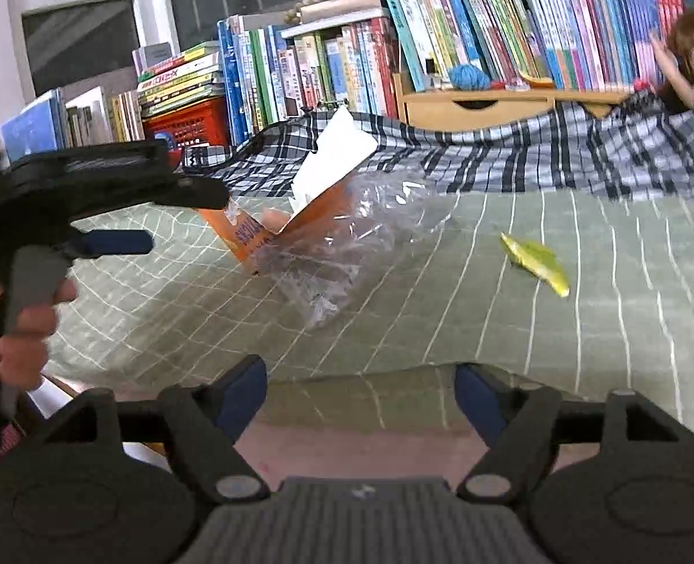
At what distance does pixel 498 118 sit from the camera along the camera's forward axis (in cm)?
59.5

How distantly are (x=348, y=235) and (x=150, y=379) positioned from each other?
0.171 metres

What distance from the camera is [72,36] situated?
2.617 feet

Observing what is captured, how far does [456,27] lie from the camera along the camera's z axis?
0.612m

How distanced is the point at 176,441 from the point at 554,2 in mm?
693

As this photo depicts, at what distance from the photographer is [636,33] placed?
460 mm

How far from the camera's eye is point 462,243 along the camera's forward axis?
35.2 cm

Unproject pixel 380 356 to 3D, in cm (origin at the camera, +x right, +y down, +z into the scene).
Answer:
(2.0, 4.5, 25.4)

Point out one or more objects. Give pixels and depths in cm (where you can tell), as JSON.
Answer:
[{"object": "crumpled clear plastic wrapper", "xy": [335, 244]}, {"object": "yellow-green scrap", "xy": [535, 255], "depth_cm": 28.9}]

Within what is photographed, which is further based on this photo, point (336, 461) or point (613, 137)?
point (613, 137)

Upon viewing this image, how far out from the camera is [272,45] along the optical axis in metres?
0.715

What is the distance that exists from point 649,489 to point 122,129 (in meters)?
0.992

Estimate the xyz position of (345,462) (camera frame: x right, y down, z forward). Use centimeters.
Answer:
(-0.1, 8.6, 19.1)

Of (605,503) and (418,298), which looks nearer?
(605,503)

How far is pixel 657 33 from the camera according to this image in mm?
440

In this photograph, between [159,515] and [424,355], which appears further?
[424,355]

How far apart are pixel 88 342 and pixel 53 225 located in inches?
6.96

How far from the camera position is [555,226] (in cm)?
33.2
